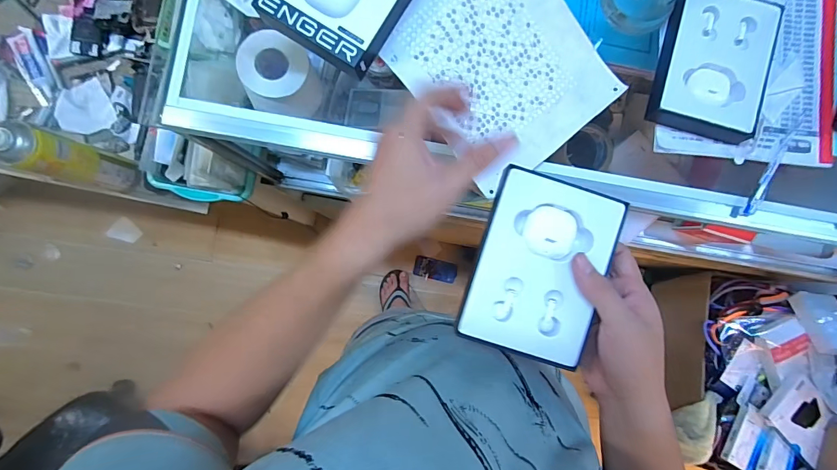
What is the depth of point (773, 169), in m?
0.460
